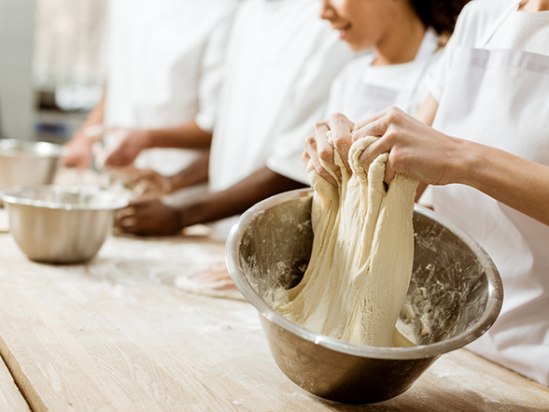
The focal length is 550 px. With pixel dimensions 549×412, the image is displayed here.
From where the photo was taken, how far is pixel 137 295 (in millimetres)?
1144

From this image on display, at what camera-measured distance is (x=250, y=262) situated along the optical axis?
31.5 inches

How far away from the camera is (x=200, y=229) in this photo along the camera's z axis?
1922mm

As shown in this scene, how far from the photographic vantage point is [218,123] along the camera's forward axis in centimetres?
223

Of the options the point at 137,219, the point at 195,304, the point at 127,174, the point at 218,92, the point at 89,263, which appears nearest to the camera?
the point at 195,304

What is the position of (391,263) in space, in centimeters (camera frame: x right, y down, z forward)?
(17, 8, 80)

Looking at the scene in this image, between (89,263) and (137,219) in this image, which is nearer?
(89,263)

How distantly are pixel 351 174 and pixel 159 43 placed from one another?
1.85 m

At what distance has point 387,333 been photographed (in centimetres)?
79

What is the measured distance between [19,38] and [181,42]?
81.3 inches

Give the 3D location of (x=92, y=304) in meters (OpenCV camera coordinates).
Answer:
(-0.35, 0.19, 1.06)

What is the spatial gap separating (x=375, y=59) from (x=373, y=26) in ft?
0.72

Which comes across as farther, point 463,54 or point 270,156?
point 270,156

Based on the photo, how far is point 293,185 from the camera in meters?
1.71

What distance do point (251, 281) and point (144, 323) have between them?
316mm

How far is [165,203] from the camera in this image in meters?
1.74

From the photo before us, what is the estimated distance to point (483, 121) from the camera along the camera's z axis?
0.95 m

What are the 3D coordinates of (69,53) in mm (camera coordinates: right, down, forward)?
(-1536, -1141, 4137)

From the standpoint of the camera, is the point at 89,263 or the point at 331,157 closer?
the point at 331,157

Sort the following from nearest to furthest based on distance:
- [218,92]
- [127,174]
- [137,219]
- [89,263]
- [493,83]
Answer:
[493,83]
[89,263]
[137,219]
[127,174]
[218,92]

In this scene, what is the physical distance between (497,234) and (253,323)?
478 millimetres

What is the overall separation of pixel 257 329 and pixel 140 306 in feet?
0.78

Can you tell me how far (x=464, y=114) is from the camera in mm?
996
